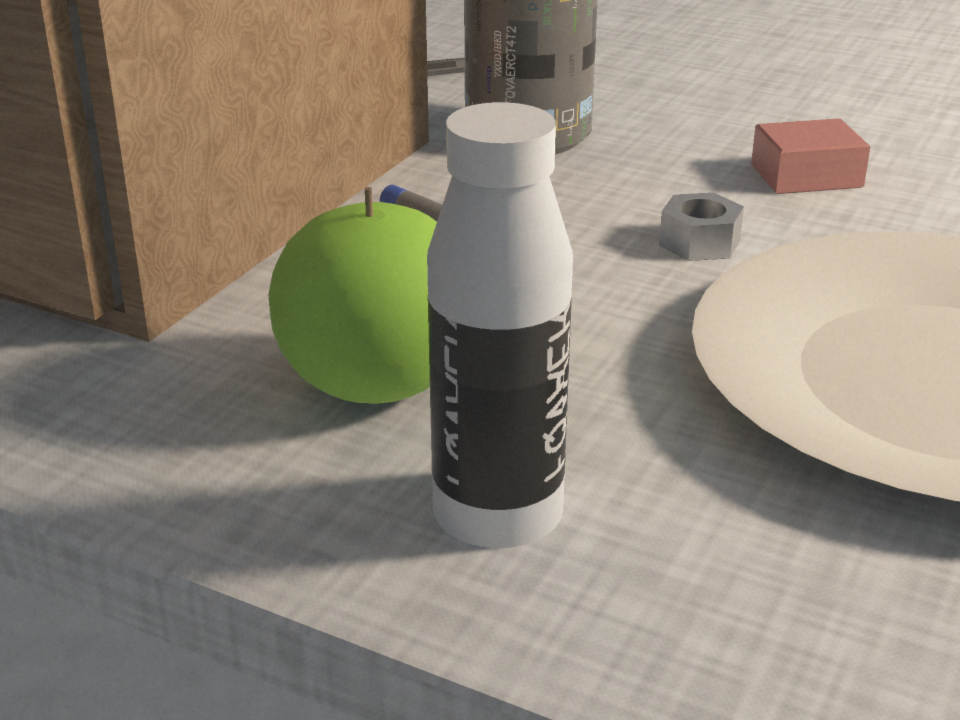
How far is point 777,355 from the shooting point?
1.670 feet

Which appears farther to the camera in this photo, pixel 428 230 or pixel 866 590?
pixel 428 230

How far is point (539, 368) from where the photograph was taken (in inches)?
15.55

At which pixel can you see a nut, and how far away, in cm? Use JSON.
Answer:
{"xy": [701, 226], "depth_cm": 58.3}

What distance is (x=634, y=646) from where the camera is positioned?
38.8 cm

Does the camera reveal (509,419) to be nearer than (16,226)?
Yes

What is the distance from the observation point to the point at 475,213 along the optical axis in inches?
14.72

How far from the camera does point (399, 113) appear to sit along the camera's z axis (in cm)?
67.0

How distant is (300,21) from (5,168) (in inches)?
5.54

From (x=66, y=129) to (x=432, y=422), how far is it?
179 millimetres

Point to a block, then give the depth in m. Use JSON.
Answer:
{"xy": [810, 156], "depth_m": 0.641}

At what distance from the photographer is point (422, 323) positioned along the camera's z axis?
459mm

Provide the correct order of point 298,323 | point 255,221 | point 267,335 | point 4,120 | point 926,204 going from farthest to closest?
1. point 926,204
2. point 255,221
3. point 267,335
4. point 4,120
5. point 298,323

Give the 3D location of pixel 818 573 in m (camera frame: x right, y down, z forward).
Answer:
(0.103, 0.065, 0.415)

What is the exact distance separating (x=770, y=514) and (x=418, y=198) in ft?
0.81

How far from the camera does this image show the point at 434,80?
0.78 m

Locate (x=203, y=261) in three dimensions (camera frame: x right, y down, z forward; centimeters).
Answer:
(-11.2, -4.0, 55.3)

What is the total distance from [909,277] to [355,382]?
0.24 meters

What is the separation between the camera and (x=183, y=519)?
0.44 metres
